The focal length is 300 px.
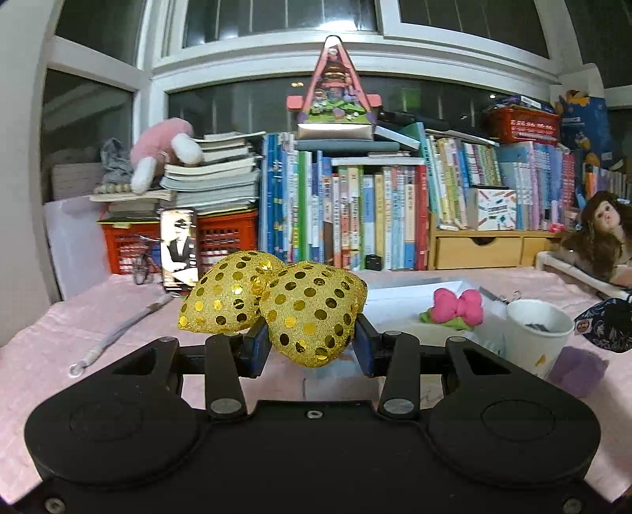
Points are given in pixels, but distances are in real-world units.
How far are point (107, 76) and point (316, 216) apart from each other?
2.125ft

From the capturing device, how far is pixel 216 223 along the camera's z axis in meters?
0.553

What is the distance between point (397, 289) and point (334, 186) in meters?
0.257

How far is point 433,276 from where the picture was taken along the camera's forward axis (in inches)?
22.44

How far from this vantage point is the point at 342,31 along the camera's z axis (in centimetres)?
65.8

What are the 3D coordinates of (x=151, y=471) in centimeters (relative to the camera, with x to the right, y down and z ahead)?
(-2.9, 3.9, 3.5)

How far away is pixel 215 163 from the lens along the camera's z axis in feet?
1.800

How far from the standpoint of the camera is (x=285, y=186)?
57.2 centimetres

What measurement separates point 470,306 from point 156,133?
2.075 feet

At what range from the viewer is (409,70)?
0.674 metres

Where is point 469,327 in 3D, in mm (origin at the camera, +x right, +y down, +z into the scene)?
(170, 86, 285)

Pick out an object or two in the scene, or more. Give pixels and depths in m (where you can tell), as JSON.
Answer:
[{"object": "pink bow", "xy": [458, 308], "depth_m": 0.290}, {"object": "gold sequined bow", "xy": [276, 302], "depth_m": 0.133}, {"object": "table", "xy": [47, 367]}]

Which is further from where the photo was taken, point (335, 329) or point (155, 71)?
point (155, 71)

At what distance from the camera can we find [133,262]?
57.4 cm

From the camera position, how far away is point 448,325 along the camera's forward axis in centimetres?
28.6

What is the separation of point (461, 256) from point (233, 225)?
1.578 feet

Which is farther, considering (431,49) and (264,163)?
(431,49)

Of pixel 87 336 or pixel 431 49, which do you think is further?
pixel 431 49
